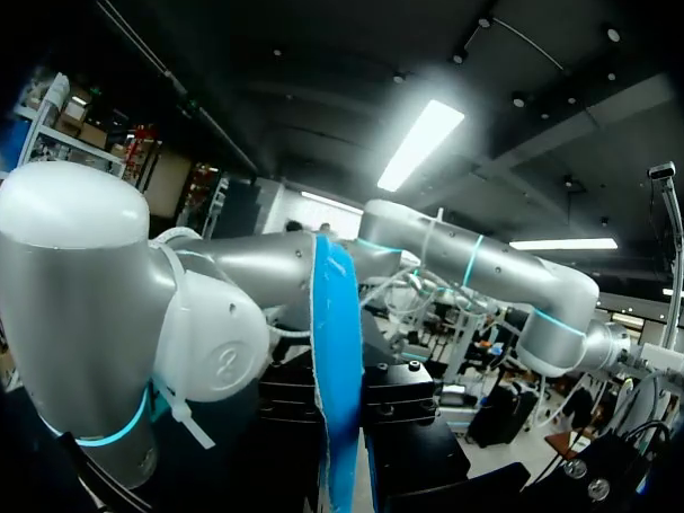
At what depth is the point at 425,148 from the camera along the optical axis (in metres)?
1.897

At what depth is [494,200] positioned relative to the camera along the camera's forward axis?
2.967m

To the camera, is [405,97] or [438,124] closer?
[438,124]

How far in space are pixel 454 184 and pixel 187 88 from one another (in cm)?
418.9

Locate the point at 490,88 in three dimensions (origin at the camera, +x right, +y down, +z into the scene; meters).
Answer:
(1.266, -1.440, 1.353)

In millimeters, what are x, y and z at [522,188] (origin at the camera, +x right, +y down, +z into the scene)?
(2351, -888, 2367)

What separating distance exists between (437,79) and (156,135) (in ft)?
12.698

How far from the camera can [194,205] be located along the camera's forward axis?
3.507 meters

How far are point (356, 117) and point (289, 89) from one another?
0.970 meters

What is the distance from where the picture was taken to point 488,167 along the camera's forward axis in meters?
2.291

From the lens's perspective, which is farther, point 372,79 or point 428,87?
point 372,79

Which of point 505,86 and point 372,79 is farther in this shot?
point 372,79

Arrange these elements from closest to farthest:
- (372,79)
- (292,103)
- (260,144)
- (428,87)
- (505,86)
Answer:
1. (505,86)
2. (428,87)
3. (372,79)
4. (292,103)
5. (260,144)

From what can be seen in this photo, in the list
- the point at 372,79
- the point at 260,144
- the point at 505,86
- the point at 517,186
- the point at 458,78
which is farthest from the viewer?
the point at 260,144

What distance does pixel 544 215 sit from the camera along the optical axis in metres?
2.607

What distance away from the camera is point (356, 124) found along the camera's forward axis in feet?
9.189

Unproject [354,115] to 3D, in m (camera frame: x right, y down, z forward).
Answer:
(0.153, -1.777, 2.633)

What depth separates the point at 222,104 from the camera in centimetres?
274.0

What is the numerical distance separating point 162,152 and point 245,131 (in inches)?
60.03

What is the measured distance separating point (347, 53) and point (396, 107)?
0.832 meters

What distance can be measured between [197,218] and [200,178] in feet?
2.557

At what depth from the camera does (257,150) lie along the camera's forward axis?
4.076 meters

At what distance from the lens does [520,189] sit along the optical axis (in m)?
2.414
